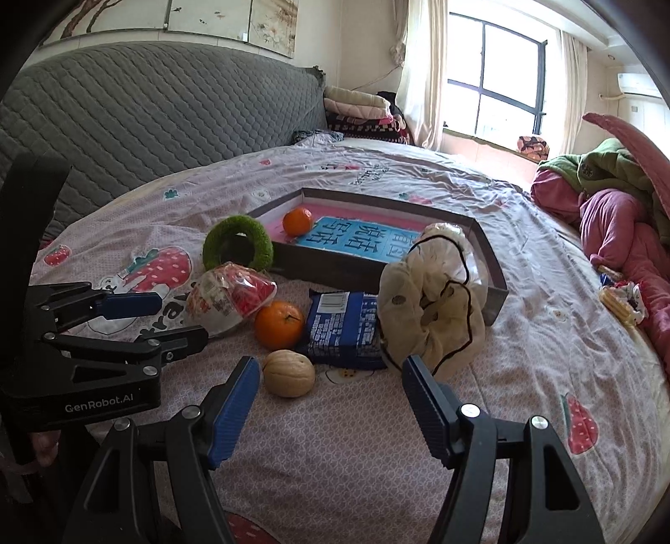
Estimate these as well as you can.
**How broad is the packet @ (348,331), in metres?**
0.051 metres

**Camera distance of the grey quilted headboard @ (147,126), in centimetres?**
50.8 centimetres

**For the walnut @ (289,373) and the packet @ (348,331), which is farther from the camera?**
The packet

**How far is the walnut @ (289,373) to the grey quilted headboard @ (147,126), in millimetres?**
863 millimetres

